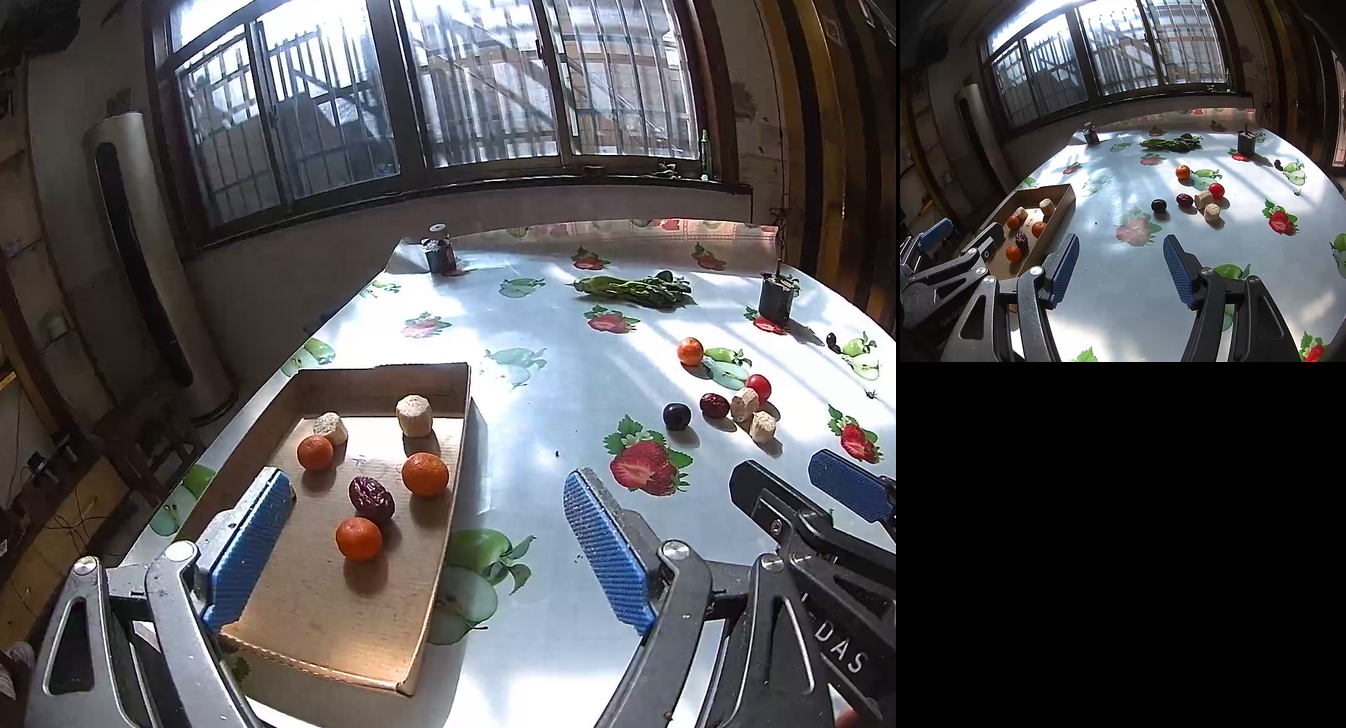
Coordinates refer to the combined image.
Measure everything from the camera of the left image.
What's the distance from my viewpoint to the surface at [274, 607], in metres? approximately 0.206 m
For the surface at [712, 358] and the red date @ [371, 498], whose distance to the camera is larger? the surface at [712, 358]
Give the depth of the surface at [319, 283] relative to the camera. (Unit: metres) approximately 1.635 m
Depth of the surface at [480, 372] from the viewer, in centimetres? approximately 43.5 cm
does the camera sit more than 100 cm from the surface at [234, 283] yes
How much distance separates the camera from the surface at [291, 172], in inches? approximately 60.8 in
